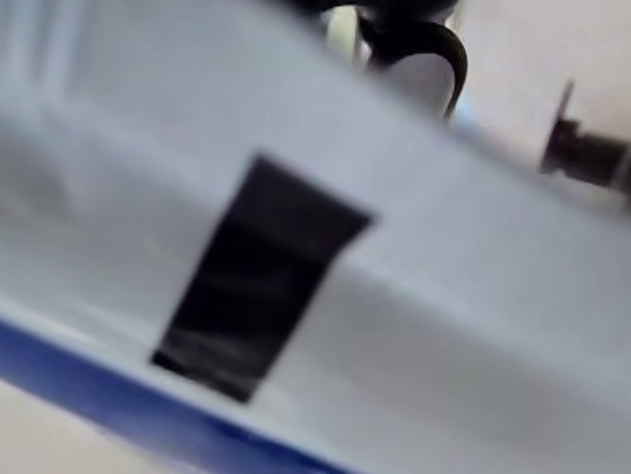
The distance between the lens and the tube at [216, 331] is 2 inches.
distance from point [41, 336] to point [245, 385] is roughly 1 inch
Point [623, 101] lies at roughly 21 inches from the camera.
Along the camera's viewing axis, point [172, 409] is 3 inches out.
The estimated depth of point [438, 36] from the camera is 4 inches.
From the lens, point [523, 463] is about 3 inches away.
